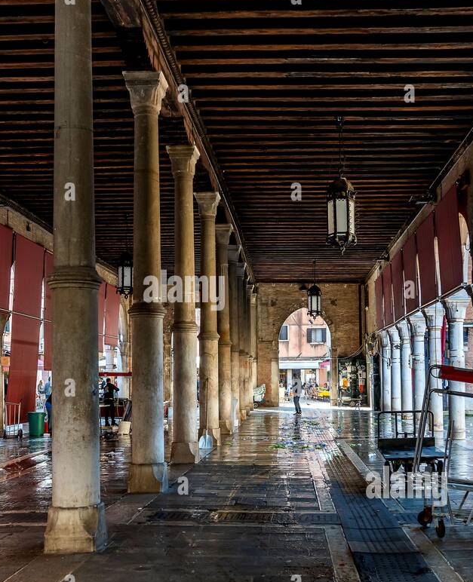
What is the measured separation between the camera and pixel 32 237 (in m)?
20.5

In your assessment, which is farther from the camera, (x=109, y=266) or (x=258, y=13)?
(x=109, y=266)

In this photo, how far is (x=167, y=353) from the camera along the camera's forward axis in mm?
31039

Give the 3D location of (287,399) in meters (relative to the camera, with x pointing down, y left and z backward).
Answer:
(6.74, -3.15, -50.44)

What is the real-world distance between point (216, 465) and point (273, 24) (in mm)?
6744

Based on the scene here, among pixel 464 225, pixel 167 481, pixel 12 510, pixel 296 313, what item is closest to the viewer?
pixel 12 510

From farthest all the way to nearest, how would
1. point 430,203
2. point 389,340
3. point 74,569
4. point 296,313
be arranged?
1. point 296,313
2. point 389,340
3. point 430,203
4. point 74,569

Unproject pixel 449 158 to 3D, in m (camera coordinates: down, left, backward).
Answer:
(-2.45, -3.94, -15.58)

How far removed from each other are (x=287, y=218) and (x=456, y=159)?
618 centimetres

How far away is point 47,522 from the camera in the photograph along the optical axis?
7441mm

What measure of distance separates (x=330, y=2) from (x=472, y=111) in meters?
4.45

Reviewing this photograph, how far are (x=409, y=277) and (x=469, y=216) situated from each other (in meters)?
5.97

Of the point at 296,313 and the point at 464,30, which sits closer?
the point at 464,30

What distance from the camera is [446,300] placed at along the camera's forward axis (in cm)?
1845

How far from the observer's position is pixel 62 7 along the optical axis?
6.78 meters

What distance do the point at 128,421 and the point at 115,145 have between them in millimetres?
9231

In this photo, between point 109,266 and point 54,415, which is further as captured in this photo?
point 109,266

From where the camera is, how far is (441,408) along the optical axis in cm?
2390

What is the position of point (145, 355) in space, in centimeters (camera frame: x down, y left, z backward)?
(76, 106, -951)

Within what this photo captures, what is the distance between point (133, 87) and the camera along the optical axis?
31.8 feet

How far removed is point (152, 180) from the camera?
32.0 feet

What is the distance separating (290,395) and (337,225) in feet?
137

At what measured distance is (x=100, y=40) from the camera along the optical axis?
1009 cm
